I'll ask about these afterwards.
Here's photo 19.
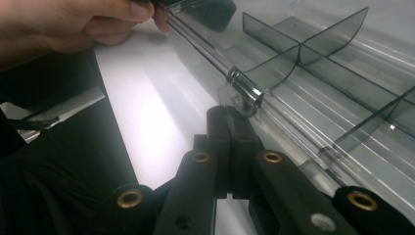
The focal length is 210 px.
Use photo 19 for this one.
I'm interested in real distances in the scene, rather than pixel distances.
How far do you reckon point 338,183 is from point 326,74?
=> 8.7 centimeters
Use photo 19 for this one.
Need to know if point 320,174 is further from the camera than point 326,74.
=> no
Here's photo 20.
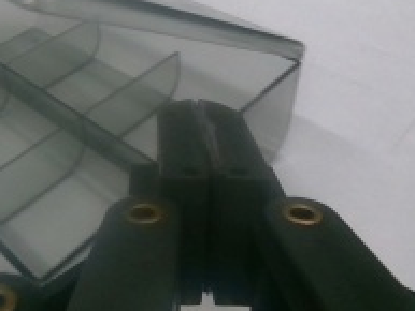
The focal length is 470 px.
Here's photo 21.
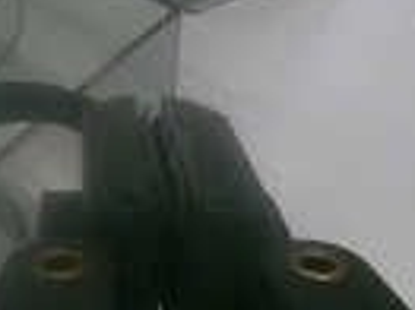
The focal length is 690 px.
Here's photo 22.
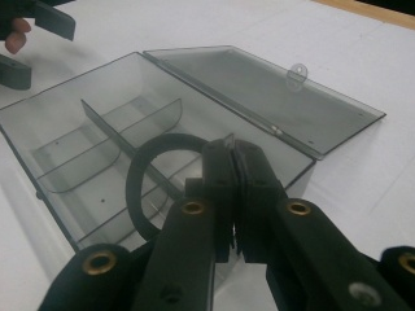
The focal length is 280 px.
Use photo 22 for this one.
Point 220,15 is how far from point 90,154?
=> 29.4 centimeters
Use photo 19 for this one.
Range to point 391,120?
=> 11.6 centimeters
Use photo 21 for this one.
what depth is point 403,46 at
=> 23.7 centimeters
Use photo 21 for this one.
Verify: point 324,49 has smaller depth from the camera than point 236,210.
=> no
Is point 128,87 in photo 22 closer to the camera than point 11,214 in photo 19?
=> no
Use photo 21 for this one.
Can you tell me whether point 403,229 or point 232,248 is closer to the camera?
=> point 232,248
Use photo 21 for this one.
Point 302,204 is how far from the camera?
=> 19.2 centimeters
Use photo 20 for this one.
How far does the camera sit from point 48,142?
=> 20.9 centimeters
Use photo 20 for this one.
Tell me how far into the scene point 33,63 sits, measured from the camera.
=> 25.3 centimeters
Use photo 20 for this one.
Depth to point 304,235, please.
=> 6.9 centimeters
